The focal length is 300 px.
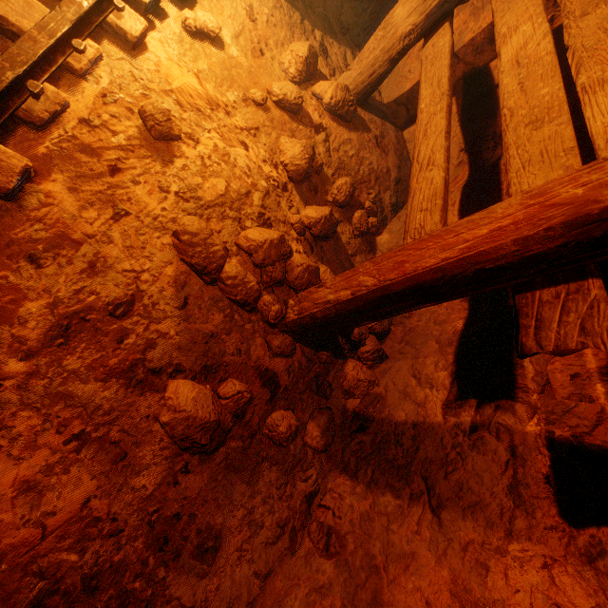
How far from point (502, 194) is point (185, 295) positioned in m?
2.13

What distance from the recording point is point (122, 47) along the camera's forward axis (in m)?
1.85

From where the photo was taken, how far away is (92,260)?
4.81ft

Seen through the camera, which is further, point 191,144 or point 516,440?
point 191,144

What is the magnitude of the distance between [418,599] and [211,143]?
2616 millimetres

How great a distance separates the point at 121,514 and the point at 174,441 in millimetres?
363

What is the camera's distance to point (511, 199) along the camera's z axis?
94cm

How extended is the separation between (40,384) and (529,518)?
207cm

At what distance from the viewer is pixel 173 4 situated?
2262 mm

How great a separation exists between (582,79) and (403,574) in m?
2.22

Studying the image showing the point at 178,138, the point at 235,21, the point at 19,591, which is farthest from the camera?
the point at 235,21

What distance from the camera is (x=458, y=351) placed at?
185 cm

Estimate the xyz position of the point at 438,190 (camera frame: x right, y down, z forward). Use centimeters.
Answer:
(73, -62, 165)

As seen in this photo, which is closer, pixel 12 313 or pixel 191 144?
pixel 12 313

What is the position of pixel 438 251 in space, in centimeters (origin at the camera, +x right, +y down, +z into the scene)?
(50, -19, 112)

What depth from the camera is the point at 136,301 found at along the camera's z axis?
152 cm

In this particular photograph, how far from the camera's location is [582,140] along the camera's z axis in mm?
1678

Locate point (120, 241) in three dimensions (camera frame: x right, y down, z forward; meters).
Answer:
(-0.94, -0.32, 1.55)

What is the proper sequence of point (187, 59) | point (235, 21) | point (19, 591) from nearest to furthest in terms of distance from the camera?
point (19, 591) → point (187, 59) → point (235, 21)

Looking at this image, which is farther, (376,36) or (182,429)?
(376,36)

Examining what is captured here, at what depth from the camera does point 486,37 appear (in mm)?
2807

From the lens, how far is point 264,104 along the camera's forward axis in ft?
8.02

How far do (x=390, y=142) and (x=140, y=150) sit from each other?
2472 mm
